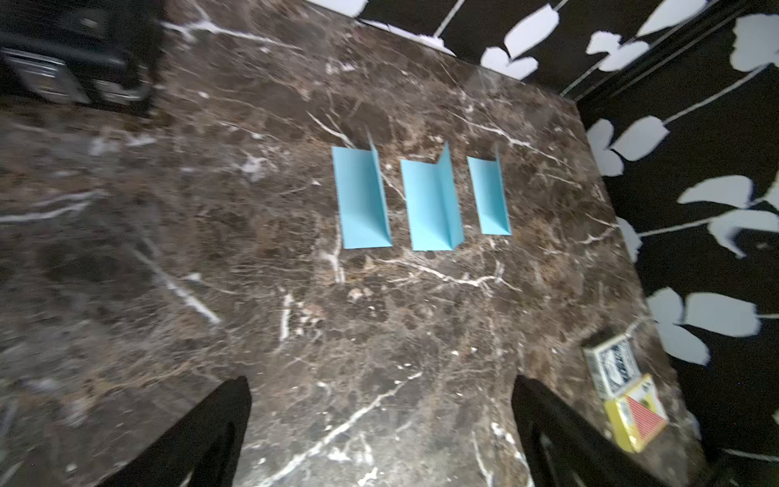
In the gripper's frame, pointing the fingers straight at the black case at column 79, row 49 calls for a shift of 0.22 metres left and 0.11 metres up.
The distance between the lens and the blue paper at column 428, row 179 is 0.38 metres.
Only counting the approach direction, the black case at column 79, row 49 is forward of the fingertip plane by 0.17 metres.
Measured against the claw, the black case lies left.
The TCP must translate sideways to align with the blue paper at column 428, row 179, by 0.06 metres right.
